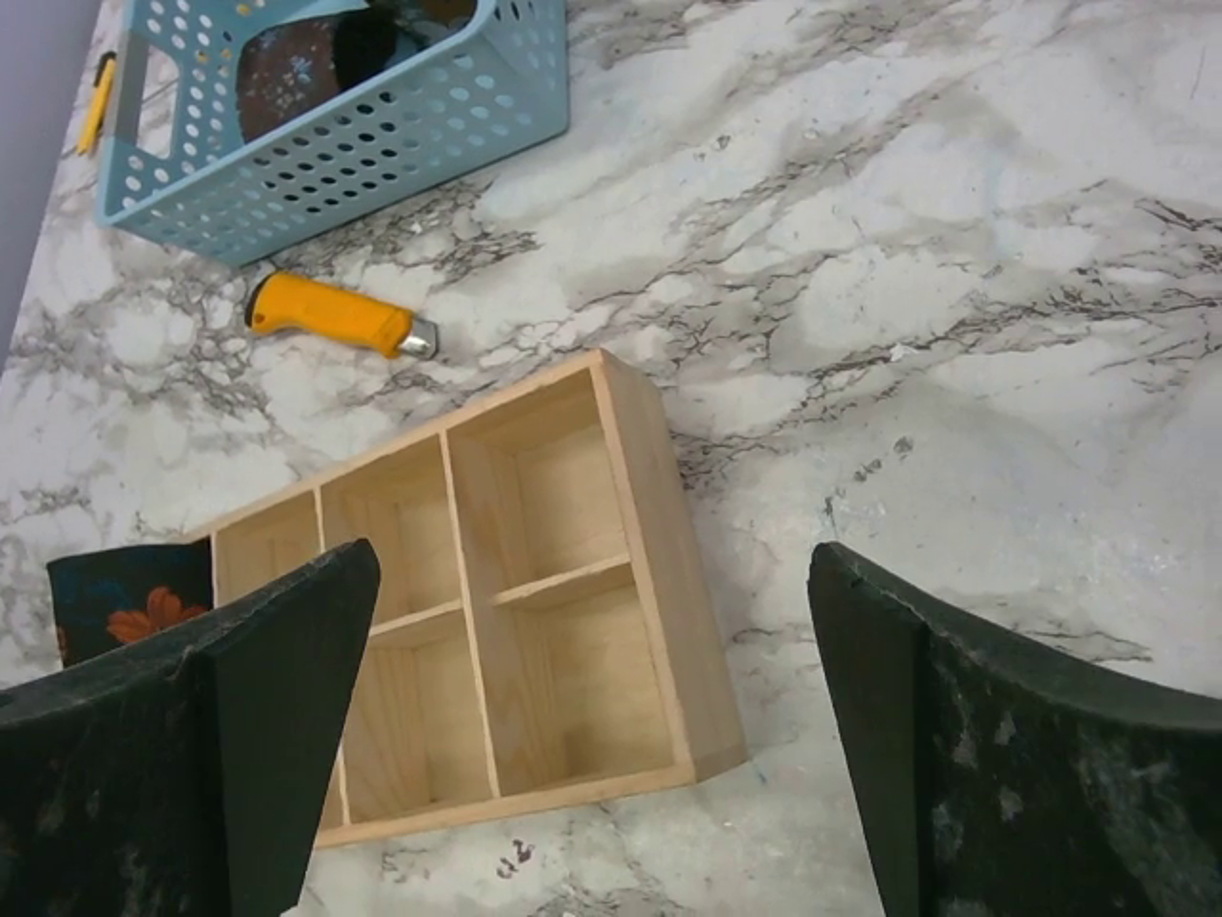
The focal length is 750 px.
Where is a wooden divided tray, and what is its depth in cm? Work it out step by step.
Location: (545, 663)
Endpoints: (421, 429), (518, 812)
Apparent size = √((518 - 421)² + (812 - 429)²) = 395 px
True size ≈ 15.6 cm
Depth = focal length × true size / apparent size = 750 × 15.6 / 395 = 29.6 cm
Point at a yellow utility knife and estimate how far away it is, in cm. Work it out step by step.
Location: (287, 300)
Endpoints: (339, 341), (348, 290)
Apparent size = √((348 - 339)² + (341 - 290)²) = 52 px
True size ≈ 2.9 cm
Depth = focal length × true size / apparent size = 750 × 2.9 / 52 = 41.8 cm
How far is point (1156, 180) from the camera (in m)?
0.258
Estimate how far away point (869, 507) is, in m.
0.281
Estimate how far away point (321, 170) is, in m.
0.397
